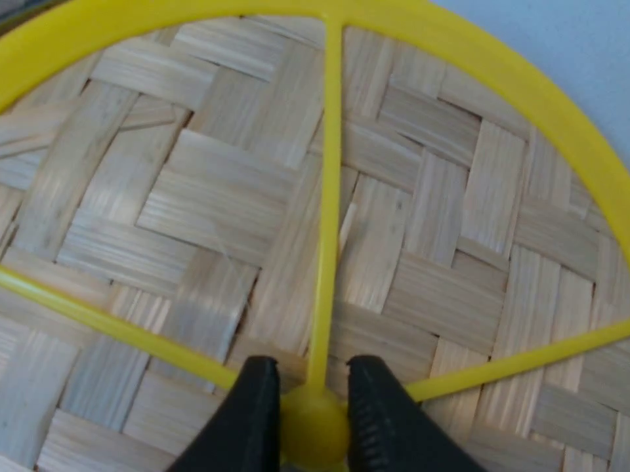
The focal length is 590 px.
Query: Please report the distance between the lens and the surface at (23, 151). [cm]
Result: 12.9
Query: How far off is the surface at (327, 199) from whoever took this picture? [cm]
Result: 13.1
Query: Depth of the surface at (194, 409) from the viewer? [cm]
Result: 11.9
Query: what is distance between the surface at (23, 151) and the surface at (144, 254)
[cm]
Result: 3.6
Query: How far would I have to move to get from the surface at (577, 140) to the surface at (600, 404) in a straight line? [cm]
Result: 6.1
